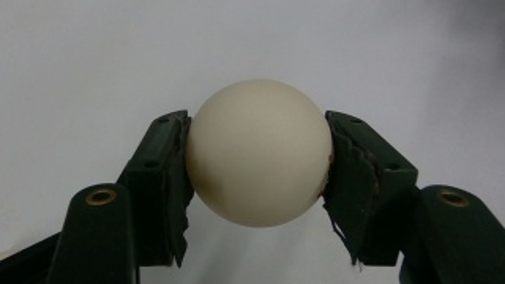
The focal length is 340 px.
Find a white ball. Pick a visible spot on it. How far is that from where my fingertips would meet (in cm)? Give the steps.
Where the fingertips would meet: at (255, 147), depth ≈ 11.2 cm
White ball: at (259, 147), depth ≈ 8.1 cm
Forward = object depth − fingertip depth = 8.1 − 11.2 = -3.1 cm
Right of the fingertips ≈ -0.2 cm
Down from the fingertips ≈ -0.2 cm
Straight-line distance = √(forward² + right² + down²) = √((-3.1)² + (-0.2)² + (-0.2)²) = 3.1 cm
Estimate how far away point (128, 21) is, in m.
0.25
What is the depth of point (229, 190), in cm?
8.5
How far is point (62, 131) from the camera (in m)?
0.21
